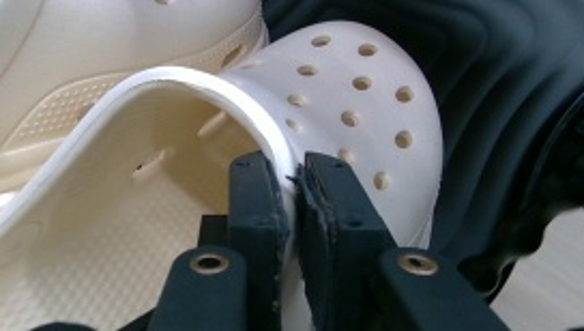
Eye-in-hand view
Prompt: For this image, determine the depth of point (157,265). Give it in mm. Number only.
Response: 159

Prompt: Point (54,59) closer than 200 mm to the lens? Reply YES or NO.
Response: YES

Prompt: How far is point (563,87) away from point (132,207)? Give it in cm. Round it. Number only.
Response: 26

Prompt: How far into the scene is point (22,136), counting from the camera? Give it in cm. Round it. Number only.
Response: 13

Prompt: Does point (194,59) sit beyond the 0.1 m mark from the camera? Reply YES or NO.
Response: YES

